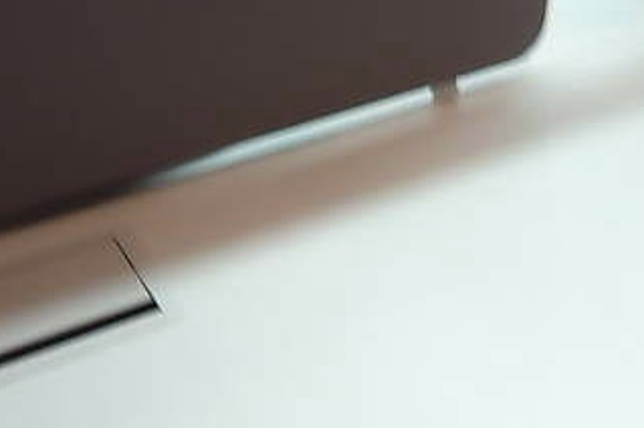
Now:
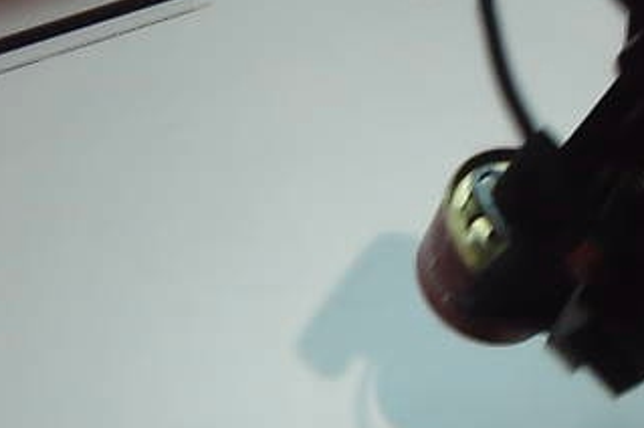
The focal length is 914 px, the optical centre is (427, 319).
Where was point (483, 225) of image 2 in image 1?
moved
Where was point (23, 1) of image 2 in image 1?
[9, 320]
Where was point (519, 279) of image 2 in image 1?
moved
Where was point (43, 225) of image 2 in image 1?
out of view
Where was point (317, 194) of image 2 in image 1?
out of view
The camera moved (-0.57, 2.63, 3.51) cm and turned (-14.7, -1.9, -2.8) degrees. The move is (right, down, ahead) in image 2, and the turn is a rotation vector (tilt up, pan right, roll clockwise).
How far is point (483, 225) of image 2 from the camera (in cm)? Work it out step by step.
Same point in image 1: it moved, so can't triangulate
Depth ≈ 26.6 cm
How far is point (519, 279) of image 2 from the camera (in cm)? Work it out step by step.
Same point in image 1: it moved, so can't triangulate
Depth ≈ 26.2 cm
